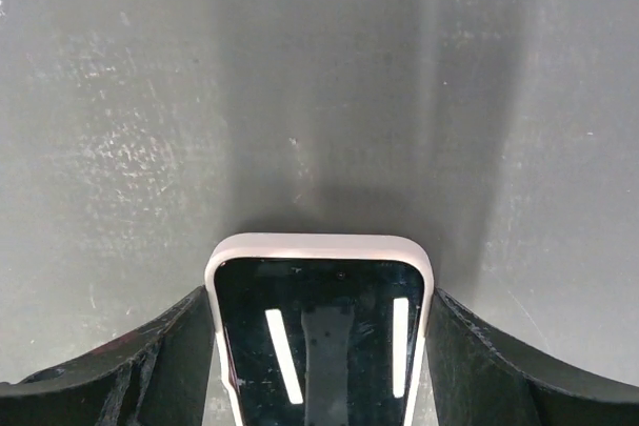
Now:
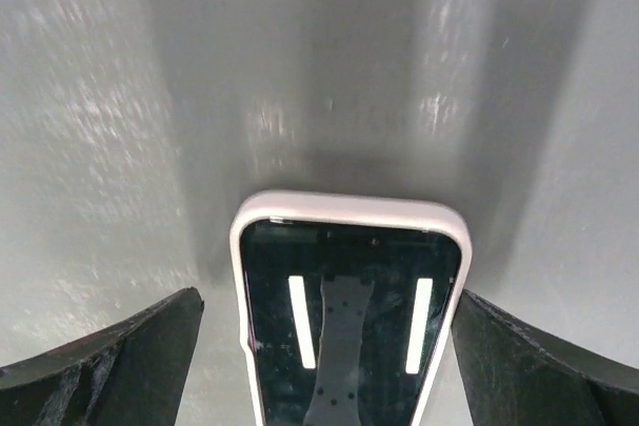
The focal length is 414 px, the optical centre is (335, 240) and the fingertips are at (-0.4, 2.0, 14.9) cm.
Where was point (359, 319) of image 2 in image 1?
[343, 348]
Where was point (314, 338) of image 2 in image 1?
[298, 371]
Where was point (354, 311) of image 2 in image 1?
[337, 341]
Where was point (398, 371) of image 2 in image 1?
[379, 401]
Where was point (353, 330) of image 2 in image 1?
[338, 360]
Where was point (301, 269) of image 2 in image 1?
[278, 304]
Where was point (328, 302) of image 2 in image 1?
[311, 334]
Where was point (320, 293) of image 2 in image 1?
[301, 326]
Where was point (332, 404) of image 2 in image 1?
out of view
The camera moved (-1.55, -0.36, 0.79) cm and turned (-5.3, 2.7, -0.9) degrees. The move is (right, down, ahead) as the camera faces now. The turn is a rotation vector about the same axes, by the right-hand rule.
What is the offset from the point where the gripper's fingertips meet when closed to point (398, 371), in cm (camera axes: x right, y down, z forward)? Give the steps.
In image 1: (379, 401)
Lens distortion: small
With the camera's turn undone = (379, 401) rotated by (5.3, -2.7, 0.9) degrees = (356, 358)
Shift in x = 356 − 398 = -42 px
Pixels from centre = 356 − 335 = 21 px
Depth = (focal length × move right − pixels from centre × move ahead) ÷ shift = (414 × (-1.55) − 21 × 0.79) ÷ (-42) = (-641.7 − 16.59) ÷ (-42) = -658.29 ÷ (-42) = 15.7 cm
Right of the camera = (x − centre x) × depth ÷ focal length = (398 − 335) × 15.7 ÷ 414 = 2.4 cm
Down from the camera = (y − centre y) × depth ÷ focal length = (371 − 240) × 15.7 ÷ 414 = 5.0 cm
Offset = (right, down, depth) − fingertips = (2.4, 5.0, 15.7) − (-0.4, 2.0, 14.9) = (2.8, 3.0, 0.8) cm
Would closing now pinch that exact spot? no
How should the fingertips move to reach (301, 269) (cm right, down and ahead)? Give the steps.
In image 1: (278, 304)
Lens distortion: small
With the camera's turn undone = (278, 304) rotated by (5.3, -2.7, 0.9) degrees = (258, 265)
Shift in x = 258 − 301 = -43 px
Pixels from centre = 258 − 335 = -77 px
Depth = (focal length × move right − pixels from centre × move ahead) ÷ shift = (414 × (-1.55) − (-77) × 0.79) ÷ (-43) = (-641.7 − (-60.83)) ÷ (-43) = -580.87 ÷ (-43) = 13.5 cm
Right of the camera = (x − centre x) × depth ÷ focal length = (301 − 335) × 13.5 ÷ 414 = -1.1 cm
Down from the camera = (y − centre y) × depth ÷ focal length = (269 − 240) × 13.5 ÷ 414 = 0.9 cm
Offset = (right, down, depth) − fingertips = (-1.1, 0.9, 13.5) − (-0.4, 2.0, 14.9) = (-0.7, -1.1, -1.4) cm
Would closing now pinch that exact spot? maybe
